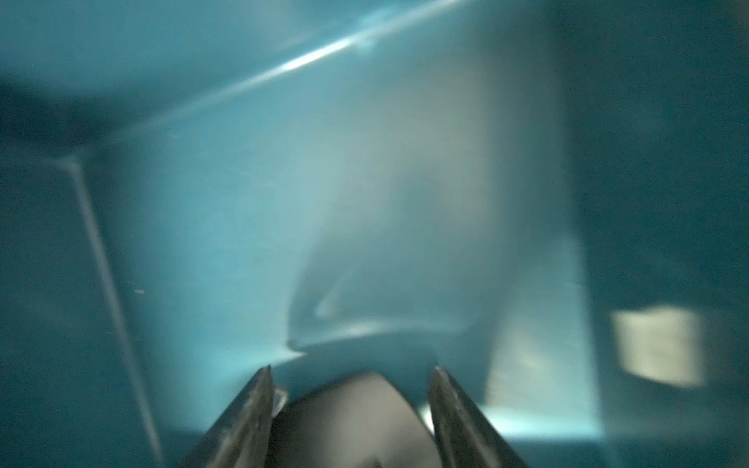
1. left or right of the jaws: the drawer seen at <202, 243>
Easy: left.
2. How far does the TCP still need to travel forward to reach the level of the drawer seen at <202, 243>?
Approximately 36 mm.
